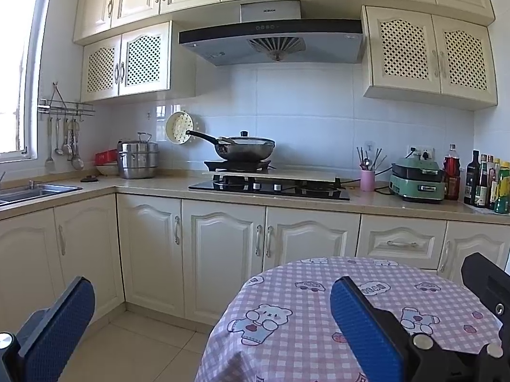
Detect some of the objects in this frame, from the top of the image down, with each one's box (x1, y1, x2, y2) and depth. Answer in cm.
black range hood: [179, 0, 363, 66]; 118.3 cm
white colander: [165, 111, 194, 145]; 196.6 cm
black frying pan: [186, 130, 275, 162]; 146.9 cm
green electric cooker: [390, 153, 445, 202]; 109.3 cm
black gas stove: [189, 171, 350, 201]; 137.2 cm

